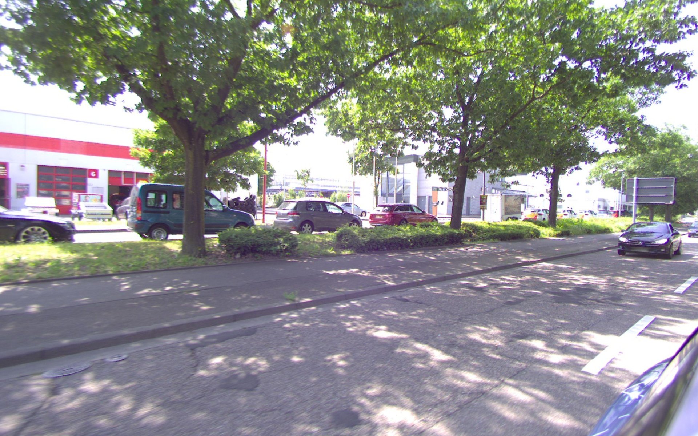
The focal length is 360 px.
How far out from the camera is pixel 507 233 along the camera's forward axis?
661 inches

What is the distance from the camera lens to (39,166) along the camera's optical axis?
26550mm

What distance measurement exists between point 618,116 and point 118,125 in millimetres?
36097

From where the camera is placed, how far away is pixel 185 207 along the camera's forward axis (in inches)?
344

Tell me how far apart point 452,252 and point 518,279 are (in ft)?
11.2

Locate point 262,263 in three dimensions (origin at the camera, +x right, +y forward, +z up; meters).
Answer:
(-1.88, 8.28, -1.10)

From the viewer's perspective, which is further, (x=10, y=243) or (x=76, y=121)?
(x=76, y=121)

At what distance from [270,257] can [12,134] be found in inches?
1098

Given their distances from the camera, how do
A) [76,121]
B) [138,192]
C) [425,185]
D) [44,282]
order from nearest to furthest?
1. [44,282]
2. [138,192]
3. [76,121]
4. [425,185]

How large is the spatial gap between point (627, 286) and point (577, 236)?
610 inches

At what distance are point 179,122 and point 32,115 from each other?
25.9 meters

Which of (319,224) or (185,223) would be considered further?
(319,224)

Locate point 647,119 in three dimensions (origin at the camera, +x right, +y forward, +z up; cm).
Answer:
(1812, 2157, 543)

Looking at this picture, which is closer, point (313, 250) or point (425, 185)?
point (313, 250)

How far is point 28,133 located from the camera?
25943 mm

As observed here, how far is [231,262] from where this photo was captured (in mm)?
8241

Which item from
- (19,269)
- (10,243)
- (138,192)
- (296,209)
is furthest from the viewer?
(296,209)

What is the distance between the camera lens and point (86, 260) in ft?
23.9

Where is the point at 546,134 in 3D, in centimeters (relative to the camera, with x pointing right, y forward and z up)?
(902, 1609, 339)

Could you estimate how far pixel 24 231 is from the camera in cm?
881

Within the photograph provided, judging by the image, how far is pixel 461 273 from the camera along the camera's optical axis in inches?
338

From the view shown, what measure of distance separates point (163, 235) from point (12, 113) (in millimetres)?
24118

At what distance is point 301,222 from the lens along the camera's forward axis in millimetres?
14108
